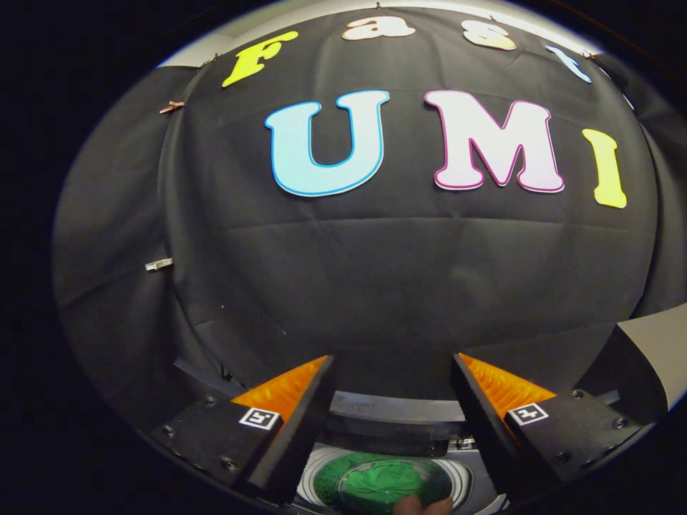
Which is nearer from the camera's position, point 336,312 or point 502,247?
point 502,247

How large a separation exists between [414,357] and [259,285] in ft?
1.574

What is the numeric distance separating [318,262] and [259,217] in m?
0.204

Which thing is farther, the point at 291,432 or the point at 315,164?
the point at 315,164

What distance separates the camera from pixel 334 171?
502mm

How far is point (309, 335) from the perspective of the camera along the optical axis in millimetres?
619

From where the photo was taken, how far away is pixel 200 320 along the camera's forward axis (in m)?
0.715

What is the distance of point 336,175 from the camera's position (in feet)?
1.650

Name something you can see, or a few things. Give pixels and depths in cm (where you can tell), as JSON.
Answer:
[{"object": "black booth wall", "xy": [388, 286], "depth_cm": 53.5}, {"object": "small washing machine", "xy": [388, 408]}, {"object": "pale panel", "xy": [675, 336]}, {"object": "green cloth", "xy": [378, 481]}]

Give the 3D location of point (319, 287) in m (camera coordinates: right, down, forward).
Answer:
(-0.061, 0.085, 0.575)

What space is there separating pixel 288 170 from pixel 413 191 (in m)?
0.303

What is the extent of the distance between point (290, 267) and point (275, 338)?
0.894 feet

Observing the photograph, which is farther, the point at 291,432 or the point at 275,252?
the point at 275,252

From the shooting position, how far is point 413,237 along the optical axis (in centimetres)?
49.7

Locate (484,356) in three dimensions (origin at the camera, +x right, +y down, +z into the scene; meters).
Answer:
(0.381, 0.323, 0.515)

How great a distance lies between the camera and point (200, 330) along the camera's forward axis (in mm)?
716

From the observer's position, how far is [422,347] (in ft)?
1.807

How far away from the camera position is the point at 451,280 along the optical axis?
19.57 inches
